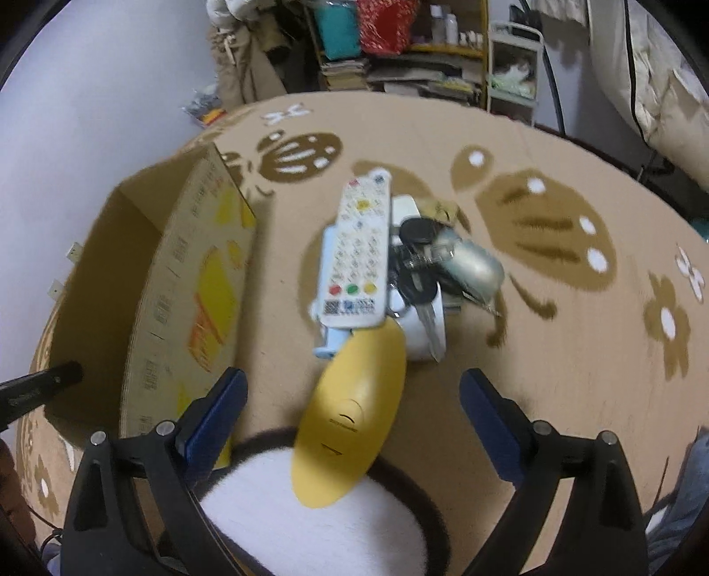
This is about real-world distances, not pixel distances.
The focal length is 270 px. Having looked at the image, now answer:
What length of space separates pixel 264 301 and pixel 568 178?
0.370 m

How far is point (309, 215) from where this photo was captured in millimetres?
261

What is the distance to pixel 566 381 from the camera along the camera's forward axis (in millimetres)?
148

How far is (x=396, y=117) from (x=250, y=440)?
42.9cm

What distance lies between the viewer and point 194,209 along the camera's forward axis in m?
0.158

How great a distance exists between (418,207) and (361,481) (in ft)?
0.749

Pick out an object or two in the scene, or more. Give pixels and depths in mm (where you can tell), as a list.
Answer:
- rug (554, 355): 159 mm
- white keypad remote (357, 253): 185 mm
- cardboard box (146, 284)

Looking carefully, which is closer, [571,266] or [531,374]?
[531,374]

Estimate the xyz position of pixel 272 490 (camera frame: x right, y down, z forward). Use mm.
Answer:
(-58, 141, 154)

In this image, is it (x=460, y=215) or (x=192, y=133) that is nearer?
(x=460, y=215)

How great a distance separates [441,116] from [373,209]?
26.1 centimetres

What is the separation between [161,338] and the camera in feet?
0.409

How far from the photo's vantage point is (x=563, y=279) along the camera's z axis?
0.598ft

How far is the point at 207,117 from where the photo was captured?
0.937m

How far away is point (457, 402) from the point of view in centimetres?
16.4

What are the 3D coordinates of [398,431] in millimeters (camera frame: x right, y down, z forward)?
(30, 90, 163)

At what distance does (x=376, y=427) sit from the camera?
0.149m

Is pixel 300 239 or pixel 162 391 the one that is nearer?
pixel 162 391
